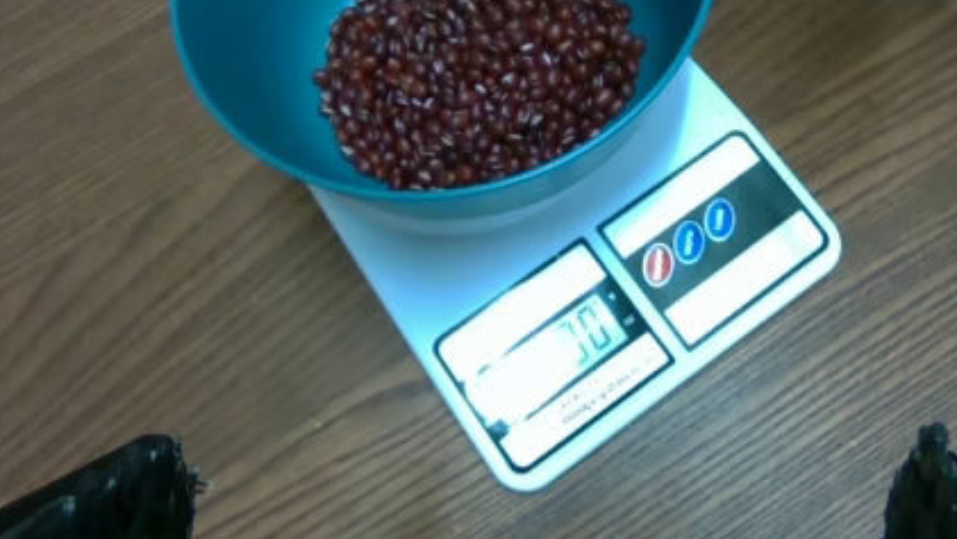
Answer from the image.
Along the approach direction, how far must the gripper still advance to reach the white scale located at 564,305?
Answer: About 15.3 cm.
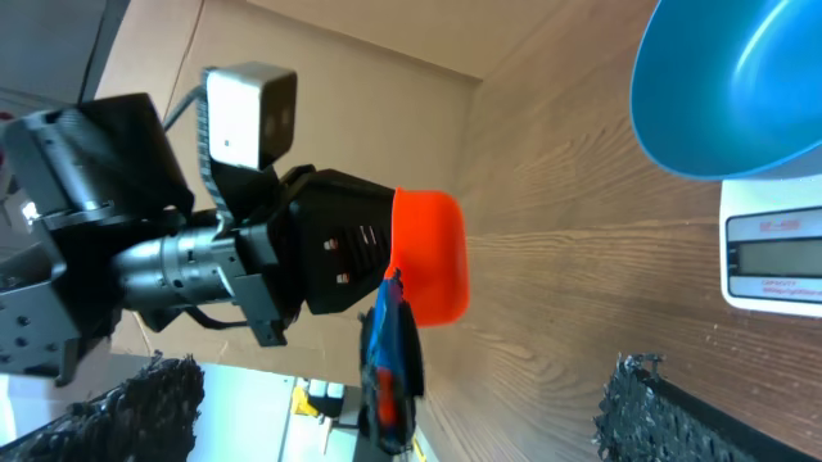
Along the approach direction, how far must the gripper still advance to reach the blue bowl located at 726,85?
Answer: About 23.0 cm.
